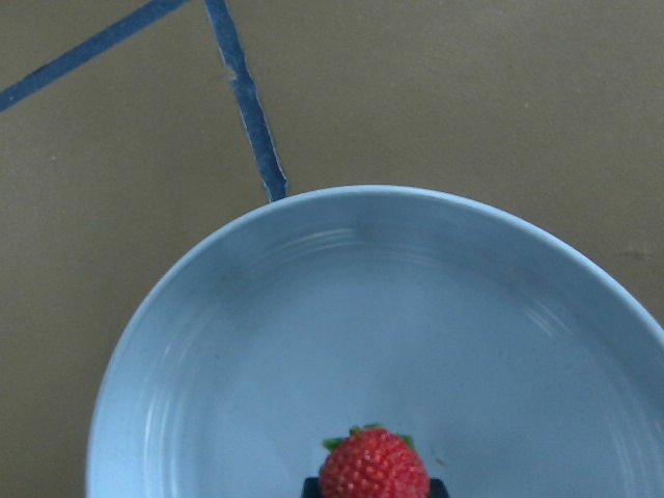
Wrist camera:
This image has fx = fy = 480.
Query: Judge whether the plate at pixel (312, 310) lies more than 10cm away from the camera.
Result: Yes
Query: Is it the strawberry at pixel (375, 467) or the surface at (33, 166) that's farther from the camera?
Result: The surface at (33, 166)
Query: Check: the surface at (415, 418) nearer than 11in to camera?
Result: Yes
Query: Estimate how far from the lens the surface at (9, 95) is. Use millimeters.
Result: Around 230mm
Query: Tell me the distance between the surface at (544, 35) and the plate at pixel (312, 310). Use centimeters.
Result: Around 12.4cm
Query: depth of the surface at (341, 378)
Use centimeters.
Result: Around 17.0cm
